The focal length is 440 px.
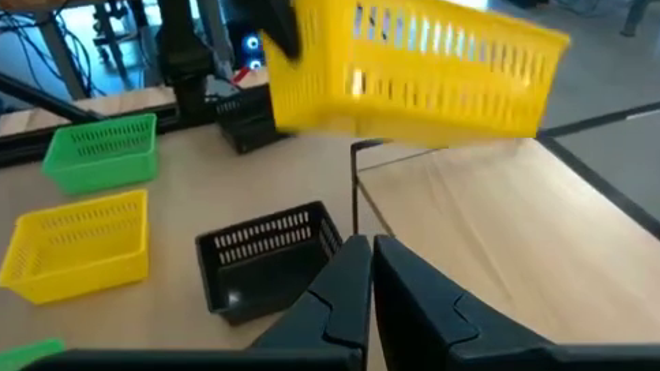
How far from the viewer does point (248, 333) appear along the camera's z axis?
528mm

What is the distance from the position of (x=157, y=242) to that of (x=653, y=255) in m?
0.653

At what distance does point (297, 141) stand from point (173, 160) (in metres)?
0.245

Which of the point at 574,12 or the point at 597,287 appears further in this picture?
the point at 574,12

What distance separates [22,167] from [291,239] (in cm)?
61.6

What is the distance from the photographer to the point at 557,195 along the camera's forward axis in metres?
0.567

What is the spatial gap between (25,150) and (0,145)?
0.039 metres

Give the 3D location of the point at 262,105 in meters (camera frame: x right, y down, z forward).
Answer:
(-0.126, -0.149, 0.833)

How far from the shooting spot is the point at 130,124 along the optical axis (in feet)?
2.713

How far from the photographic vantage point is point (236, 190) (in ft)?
2.546

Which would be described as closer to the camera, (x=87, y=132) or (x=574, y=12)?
(x=87, y=132)

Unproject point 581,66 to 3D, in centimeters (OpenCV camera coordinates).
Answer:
(169.6, -80.4, 293.4)

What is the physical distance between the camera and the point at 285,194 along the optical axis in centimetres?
75.1

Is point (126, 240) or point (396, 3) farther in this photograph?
point (126, 240)

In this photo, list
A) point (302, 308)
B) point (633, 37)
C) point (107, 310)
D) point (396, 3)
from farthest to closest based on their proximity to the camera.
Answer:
point (633, 37) > point (107, 310) > point (396, 3) > point (302, 308)

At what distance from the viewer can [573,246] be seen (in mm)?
492

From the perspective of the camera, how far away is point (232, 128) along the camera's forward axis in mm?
824

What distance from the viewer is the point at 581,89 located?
2.665m

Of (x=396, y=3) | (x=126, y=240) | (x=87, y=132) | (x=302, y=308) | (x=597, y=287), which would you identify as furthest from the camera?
(x=87, y=132)

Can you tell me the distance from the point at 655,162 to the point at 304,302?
2531 mm

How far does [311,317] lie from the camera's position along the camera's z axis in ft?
0.217

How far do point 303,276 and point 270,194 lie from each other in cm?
20.9

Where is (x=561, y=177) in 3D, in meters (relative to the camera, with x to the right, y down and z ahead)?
(0.317, -0.010, 0.598)
